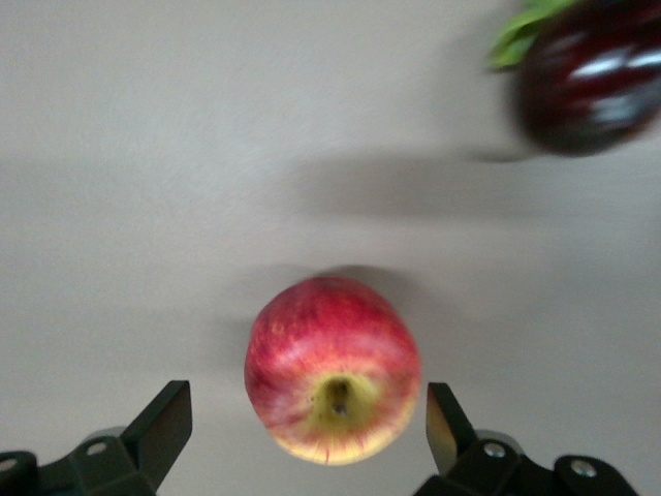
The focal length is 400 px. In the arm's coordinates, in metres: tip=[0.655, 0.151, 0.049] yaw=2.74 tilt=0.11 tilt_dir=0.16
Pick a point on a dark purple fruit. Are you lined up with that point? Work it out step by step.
Dark purple fruit: at (594, 78)
Going straight down, the gripper lands at: (308, 403)
Offset right in the picture ≈ 0.101 m
Offset up in the picture ≈ 0.123 m
Picture right, in the arm's axes = (cos(yaw), sin(yaw)) = (cos(2.74), sin(2.74)) = (-0.920, 0.391)
Picture up, in the arm's axes = (-sin(yaw), cos(yaw)) = (-0.391, -0.920)
Move = offset right × picture right + offset up × picture up = 0.101 × (-0.920, 0.391) + 0.123 × (-0.391, -0.920) = (-0.141, -0.074) m
Goal = tip + move = (0.655, 0.151) + (-0.141, -0.074) = (0.514, 0.077) m
Length of the move = √((-0.141)² + (-0.074)²) = 0.159 m
Lined up (within 0.02 m)? 0.159 ≥ 0.02, so no
